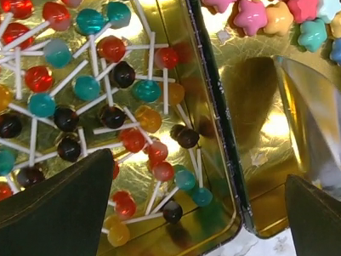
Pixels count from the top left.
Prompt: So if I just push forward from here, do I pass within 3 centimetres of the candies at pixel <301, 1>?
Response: No

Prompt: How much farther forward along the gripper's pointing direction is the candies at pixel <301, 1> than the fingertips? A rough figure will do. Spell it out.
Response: Fourteen centimetres

